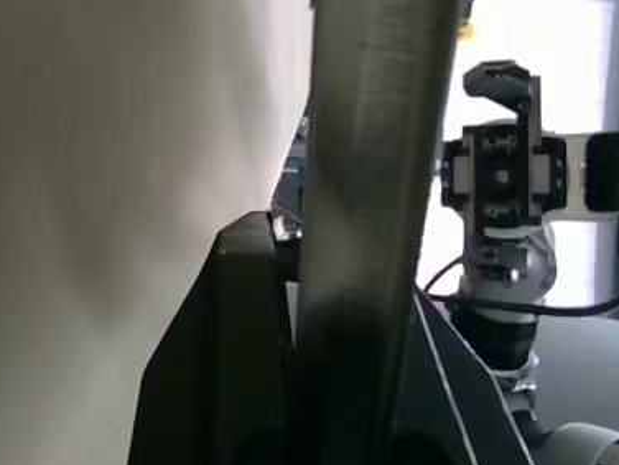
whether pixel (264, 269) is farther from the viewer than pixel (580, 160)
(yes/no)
No.
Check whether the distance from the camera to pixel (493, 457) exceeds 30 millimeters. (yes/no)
Yes.
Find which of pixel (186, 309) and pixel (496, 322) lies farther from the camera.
Pixel (496, 322).
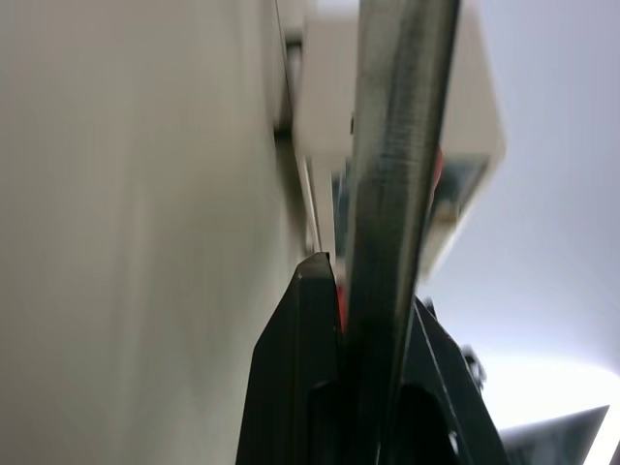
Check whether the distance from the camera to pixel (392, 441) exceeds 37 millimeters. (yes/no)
Yes.
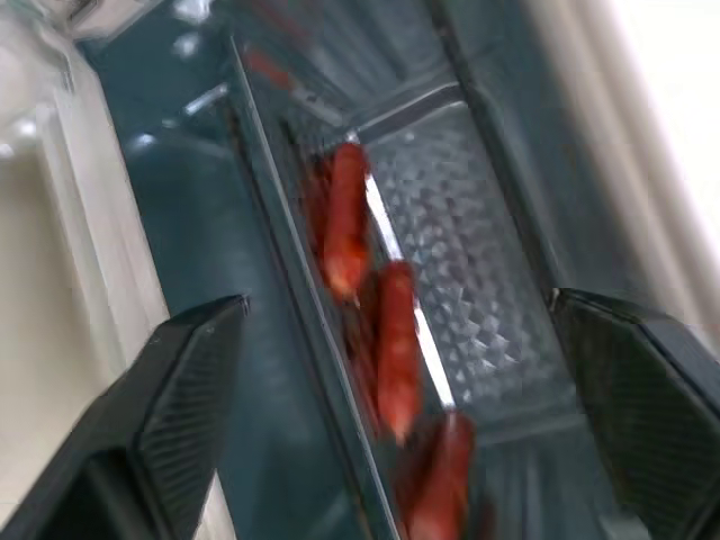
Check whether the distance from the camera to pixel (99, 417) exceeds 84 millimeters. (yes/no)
No.
